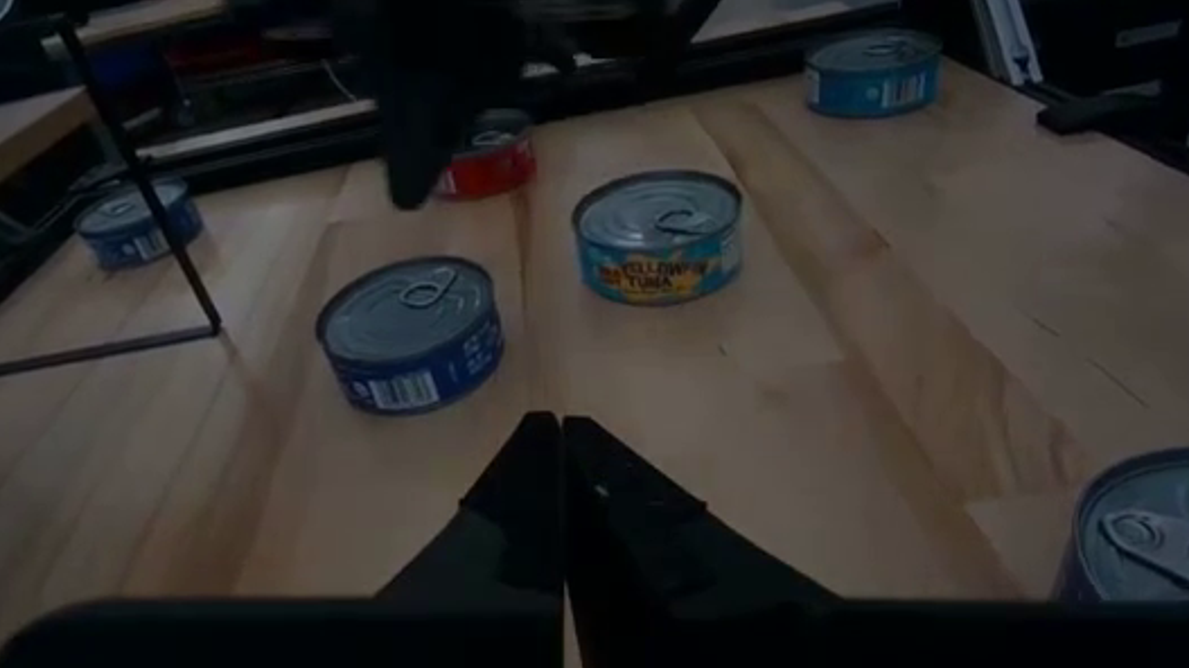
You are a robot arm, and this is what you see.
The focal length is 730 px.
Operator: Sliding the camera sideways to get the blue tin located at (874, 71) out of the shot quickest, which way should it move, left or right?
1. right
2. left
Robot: 2
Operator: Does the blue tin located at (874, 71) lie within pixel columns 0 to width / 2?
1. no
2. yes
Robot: 1
